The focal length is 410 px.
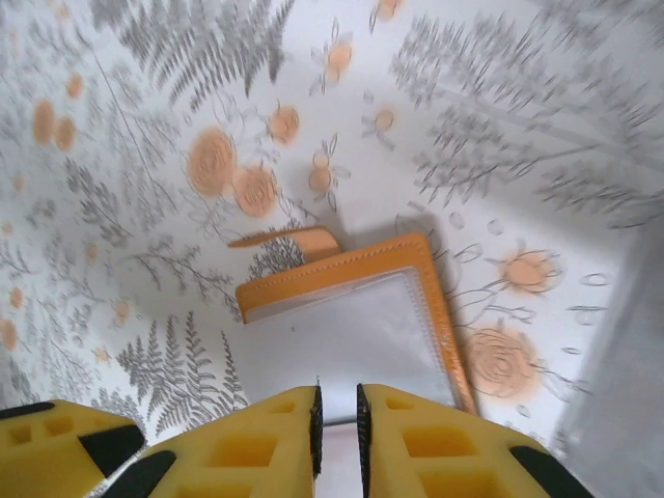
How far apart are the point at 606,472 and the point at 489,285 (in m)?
0.076

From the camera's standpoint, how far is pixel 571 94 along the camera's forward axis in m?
0.148

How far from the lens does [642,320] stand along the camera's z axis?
137mm

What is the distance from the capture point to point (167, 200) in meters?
0.263

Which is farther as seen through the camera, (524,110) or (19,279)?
(19,279)

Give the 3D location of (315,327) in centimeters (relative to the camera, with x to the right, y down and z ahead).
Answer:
(-0.9, 3.7, 19.0)

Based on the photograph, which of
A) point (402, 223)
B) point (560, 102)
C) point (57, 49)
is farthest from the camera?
point (57, 49)

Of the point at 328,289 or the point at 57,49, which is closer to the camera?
the point at 328,289

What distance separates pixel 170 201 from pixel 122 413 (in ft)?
0.519

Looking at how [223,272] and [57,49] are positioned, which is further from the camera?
[57,49]

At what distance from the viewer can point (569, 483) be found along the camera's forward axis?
0.054 m

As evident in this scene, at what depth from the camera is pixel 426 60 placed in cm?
17.6

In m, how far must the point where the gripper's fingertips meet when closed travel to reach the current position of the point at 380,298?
0.083

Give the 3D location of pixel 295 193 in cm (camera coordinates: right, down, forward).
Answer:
(-2.1, -2.9, 21.1)

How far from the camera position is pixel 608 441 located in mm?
142

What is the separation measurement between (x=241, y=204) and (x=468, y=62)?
0.448 feet

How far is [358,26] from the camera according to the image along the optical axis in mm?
193

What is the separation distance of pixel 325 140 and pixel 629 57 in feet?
0.410

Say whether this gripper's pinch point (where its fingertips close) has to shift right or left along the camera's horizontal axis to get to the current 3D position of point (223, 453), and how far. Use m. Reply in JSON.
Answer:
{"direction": "left", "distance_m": 0.020}

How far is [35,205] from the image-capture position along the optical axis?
35.6cm

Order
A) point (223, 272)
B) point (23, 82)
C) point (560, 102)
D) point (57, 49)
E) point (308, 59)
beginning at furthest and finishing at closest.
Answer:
point (23, 82)
point (57, 49)
point (223, 272)
point (308, 59)
point (560, 102)

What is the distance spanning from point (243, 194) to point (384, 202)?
87 mm

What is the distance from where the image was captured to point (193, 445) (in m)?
0.064

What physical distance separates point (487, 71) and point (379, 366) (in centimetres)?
13.0

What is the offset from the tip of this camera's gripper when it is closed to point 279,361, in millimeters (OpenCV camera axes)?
(-29, 22, 112)

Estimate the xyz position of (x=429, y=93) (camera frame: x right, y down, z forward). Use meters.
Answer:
(0.041, -0.067, 0.176)

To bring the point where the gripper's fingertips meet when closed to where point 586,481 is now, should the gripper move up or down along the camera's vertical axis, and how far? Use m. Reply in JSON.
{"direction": "down", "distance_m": 0.049}
